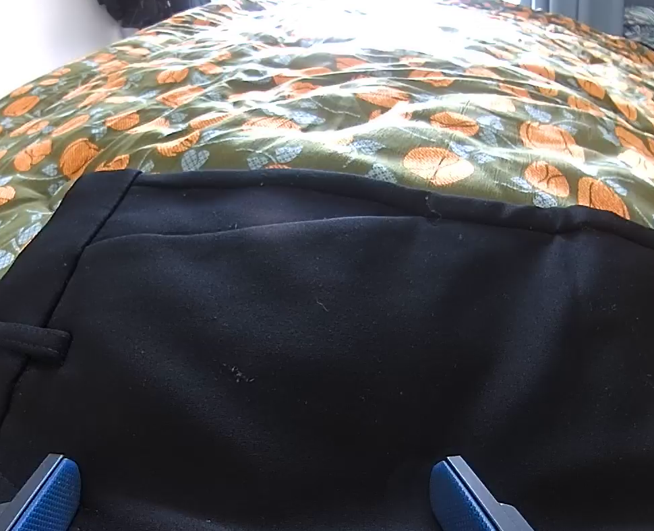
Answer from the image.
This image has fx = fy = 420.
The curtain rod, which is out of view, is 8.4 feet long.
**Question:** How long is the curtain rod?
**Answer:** 8.4 feet

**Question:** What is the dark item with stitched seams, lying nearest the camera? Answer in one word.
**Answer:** Clothing

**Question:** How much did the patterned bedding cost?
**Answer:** Can't tell from the photo.

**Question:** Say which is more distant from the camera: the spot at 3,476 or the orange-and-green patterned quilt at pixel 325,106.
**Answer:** The orange-and-green patterned quilt at pixel 325,106.

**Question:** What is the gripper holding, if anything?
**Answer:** The gripper isn't holding anything; its two fingers are apart over the black fabric.

